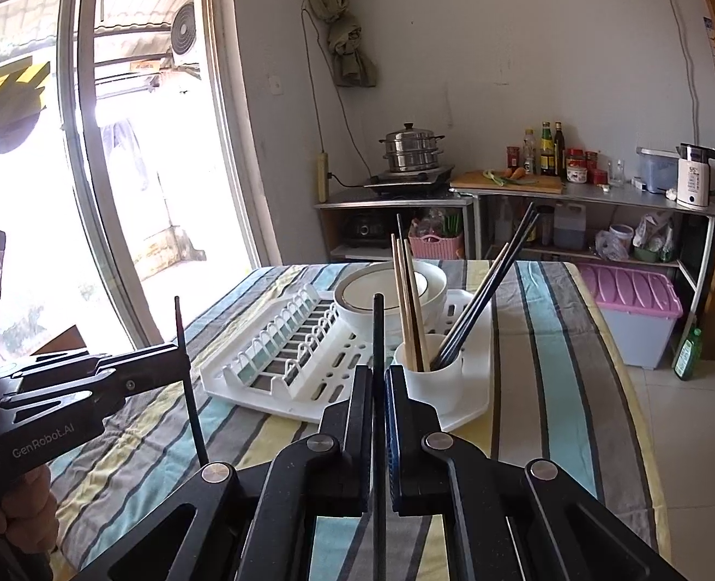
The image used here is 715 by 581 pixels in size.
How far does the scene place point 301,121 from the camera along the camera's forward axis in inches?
54.62

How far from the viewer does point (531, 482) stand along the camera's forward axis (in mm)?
58

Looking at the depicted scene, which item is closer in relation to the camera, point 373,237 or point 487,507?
point 487,507

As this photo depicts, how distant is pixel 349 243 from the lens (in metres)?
1.697

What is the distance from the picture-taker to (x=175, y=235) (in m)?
3.540

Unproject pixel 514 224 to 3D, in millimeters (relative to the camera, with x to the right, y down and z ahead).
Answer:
(729, -309, 1431)

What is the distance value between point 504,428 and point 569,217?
134.7cm

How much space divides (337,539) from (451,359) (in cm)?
20.3

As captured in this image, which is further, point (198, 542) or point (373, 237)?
point (373, 237)

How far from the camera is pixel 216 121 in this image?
1.199 m

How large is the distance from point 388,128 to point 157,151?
219.2cm

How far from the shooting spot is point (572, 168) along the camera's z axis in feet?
3.803

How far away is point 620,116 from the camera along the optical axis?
1022mm

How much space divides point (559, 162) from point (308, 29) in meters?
1.368

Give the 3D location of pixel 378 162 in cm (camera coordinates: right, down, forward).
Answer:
(11.4, -72.0, 178.9)

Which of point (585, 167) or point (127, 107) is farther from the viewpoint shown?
point (127, 107)

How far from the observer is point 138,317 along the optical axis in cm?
100.2

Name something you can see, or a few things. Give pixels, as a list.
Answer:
- glass door (103, 155)
